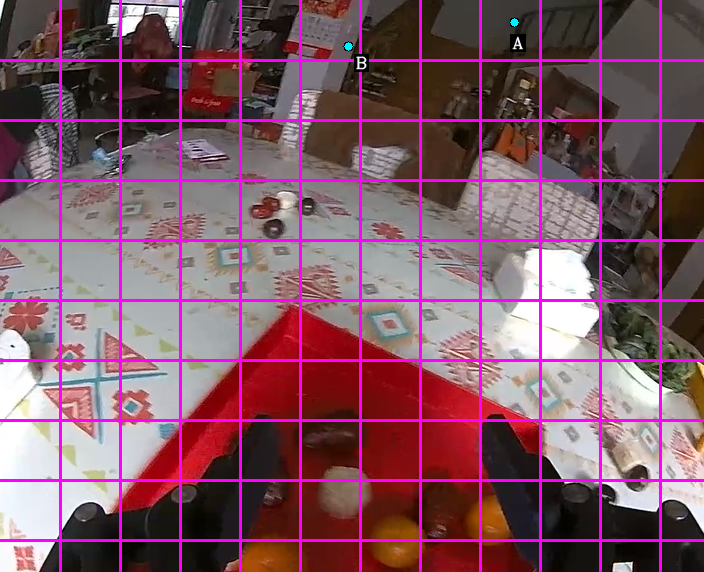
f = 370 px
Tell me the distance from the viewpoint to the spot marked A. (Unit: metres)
3.26 m.
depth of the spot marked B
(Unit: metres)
2.27 m.
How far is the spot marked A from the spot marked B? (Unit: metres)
2.62 m.
